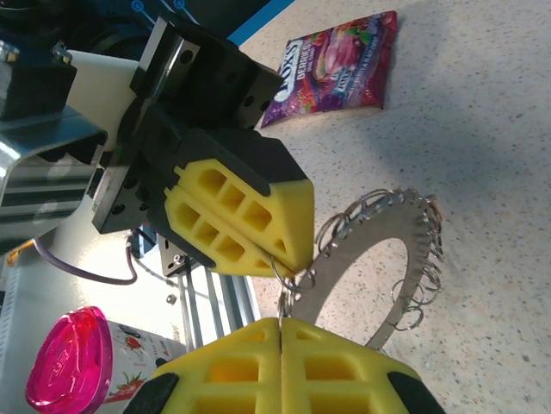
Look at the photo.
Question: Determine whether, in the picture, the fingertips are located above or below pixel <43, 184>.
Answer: below

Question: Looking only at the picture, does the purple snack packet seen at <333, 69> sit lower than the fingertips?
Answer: no

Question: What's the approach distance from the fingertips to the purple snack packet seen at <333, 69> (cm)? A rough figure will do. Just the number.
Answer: 35

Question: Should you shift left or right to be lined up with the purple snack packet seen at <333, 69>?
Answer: right

